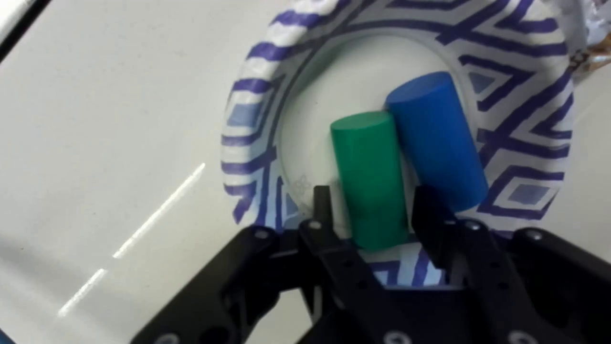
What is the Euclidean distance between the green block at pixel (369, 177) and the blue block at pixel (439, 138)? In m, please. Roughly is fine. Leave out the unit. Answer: 0.03
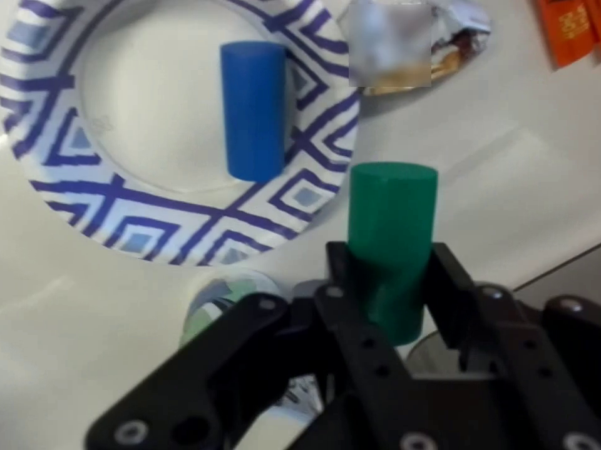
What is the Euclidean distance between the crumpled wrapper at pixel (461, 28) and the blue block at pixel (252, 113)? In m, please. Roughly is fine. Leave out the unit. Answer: 0.09
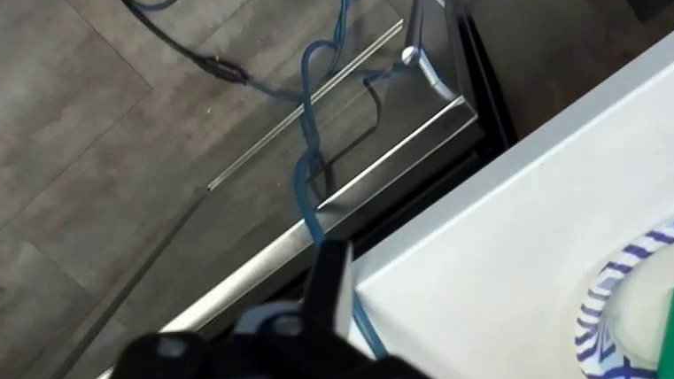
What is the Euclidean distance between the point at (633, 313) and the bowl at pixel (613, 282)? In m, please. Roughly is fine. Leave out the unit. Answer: 0.06
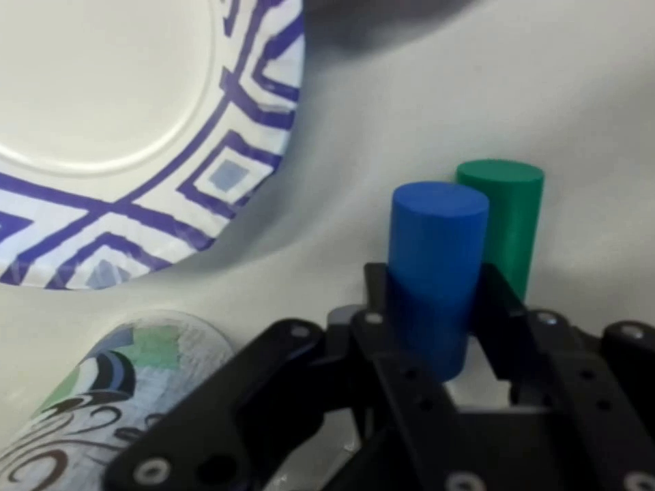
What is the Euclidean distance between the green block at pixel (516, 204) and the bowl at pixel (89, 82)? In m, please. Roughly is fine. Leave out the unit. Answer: 0.15
